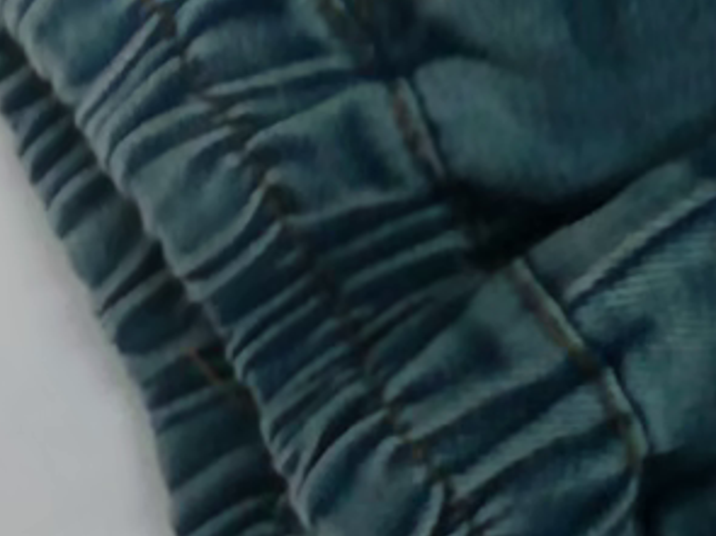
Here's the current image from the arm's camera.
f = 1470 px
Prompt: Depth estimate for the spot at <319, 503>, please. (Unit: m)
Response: Roughly 0.208 meters

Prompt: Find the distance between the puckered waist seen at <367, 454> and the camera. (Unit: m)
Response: Roughly 0.208 meters

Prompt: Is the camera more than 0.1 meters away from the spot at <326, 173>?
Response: Yes

